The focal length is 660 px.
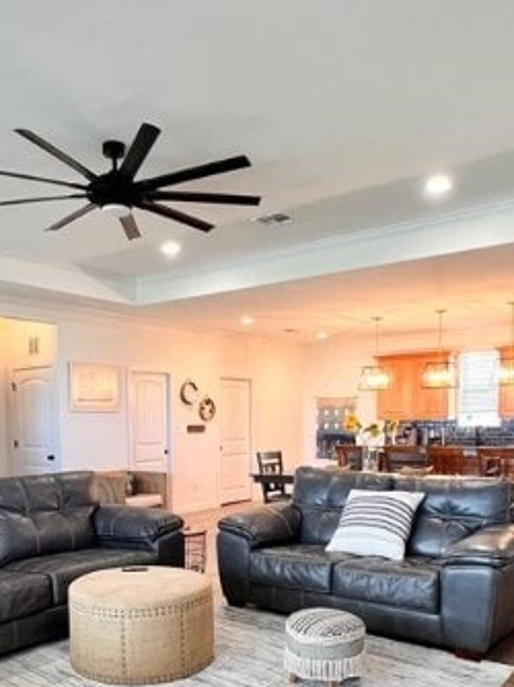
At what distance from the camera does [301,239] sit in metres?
6.28

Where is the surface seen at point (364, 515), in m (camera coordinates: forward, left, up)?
(4.23, -0.71, -1.16)

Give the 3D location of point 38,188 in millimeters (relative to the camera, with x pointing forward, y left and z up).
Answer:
(4720, 1511, 994)

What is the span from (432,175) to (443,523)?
227 cm

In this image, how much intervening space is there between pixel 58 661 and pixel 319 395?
340 inches

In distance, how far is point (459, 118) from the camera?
389 cm

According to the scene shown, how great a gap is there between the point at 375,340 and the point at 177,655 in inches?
330

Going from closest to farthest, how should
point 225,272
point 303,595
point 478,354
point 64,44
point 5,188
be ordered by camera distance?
point 64,44
point 303,595
point 5,188
point 225,272
point 478,354

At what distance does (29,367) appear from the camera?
8251mm

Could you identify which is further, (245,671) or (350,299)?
(350,299)

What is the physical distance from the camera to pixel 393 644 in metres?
3.56

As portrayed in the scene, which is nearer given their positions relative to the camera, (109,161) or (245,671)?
(245,671)

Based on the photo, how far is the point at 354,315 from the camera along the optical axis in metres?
8.79

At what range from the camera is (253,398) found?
419 inches

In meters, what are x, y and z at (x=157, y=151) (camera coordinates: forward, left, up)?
(4.29, 0.62, 1.10)

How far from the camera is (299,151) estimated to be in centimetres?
427

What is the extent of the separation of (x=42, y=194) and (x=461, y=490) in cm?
351

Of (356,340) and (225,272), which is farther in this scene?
(356,340)

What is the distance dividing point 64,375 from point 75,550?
12.1 ft

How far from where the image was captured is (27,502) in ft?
14.0

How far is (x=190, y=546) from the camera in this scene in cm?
577

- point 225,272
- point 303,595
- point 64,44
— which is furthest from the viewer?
point 225,272

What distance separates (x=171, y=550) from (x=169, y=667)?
1.40 m
